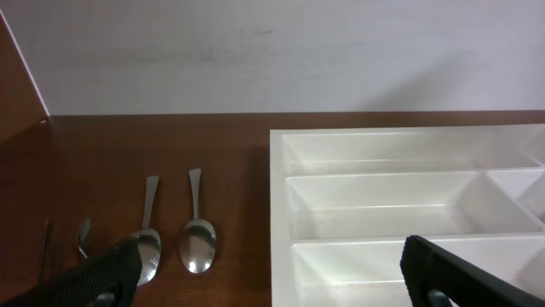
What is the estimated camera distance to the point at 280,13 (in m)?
0.53

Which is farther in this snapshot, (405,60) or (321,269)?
(405,60)

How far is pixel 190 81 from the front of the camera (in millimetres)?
600

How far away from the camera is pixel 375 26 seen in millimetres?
537

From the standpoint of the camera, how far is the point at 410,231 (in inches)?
12.76

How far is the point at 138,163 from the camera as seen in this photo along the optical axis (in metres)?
0.46

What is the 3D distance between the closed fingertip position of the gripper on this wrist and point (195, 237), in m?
0.23

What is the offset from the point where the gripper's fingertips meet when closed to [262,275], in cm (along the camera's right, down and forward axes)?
(-1.1, 8.9, 18.4)

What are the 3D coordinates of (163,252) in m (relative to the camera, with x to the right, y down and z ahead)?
(-0.122, 0.109, 0.305)

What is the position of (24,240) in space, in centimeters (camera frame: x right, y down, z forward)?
(-29.6, 10.3, 32.4)

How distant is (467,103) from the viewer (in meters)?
0.60

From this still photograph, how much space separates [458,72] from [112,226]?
68.1 cm

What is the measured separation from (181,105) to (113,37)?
18.6 cm

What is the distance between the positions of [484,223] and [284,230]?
0.24 meters

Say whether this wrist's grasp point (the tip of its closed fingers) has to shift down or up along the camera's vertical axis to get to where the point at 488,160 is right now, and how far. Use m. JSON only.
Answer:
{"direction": "up", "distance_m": 0.024}

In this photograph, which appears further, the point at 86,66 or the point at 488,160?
the point at 86,66

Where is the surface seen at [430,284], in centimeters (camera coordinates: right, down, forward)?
(4.6, 3.8, 8.0)

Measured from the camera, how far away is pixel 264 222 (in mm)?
343

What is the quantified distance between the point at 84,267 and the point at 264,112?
0.57 metres

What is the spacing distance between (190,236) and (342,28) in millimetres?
470

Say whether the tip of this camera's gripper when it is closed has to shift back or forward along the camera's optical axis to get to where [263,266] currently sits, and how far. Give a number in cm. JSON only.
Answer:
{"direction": "forward", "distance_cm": 19.3}

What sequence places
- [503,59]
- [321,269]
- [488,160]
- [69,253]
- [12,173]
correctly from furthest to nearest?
1. [503,59]
2. [12,173]
3. [488,160]
4. [69,253]
5. [321,269]

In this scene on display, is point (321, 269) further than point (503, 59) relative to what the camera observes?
No

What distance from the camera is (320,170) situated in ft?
1.43

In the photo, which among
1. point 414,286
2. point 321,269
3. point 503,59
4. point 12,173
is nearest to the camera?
point 414,286

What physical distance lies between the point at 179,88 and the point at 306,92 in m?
0.28

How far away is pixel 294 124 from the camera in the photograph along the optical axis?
0.58 meters
